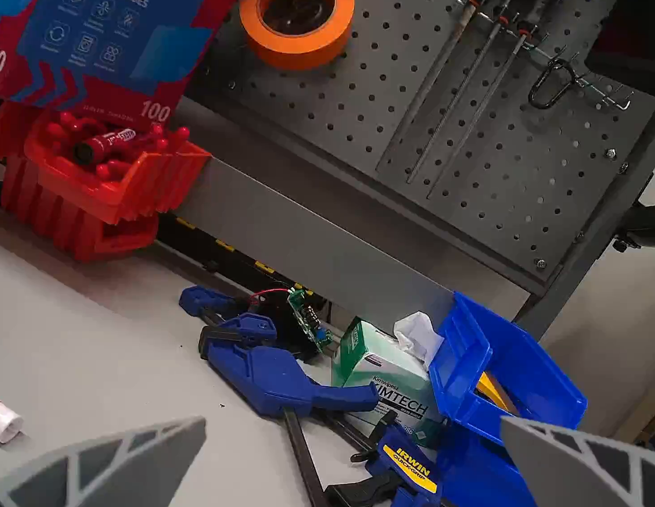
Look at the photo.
Q: What's the camera depth reading for the point at (93, 130) (centimetres)?
A: 38.3 cm
Q: Estimate how far from the lens the point at (343, 424) is. (in centimetres)
A: 39.9 cm
Q: Say which is more distant from the camera: the point at (98, 354) or the point at (358, 191).
A: the point at (358, 191)
